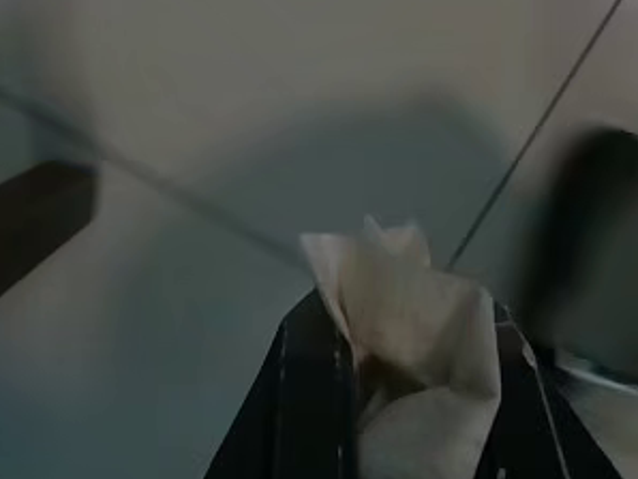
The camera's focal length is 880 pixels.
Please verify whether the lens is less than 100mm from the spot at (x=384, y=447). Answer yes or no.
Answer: yes
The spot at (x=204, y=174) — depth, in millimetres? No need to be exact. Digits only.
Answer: 628
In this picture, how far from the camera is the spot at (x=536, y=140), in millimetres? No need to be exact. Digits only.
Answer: 599
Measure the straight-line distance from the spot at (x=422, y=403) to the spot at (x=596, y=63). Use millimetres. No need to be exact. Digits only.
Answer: 549
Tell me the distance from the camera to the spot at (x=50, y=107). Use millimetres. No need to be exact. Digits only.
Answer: 631
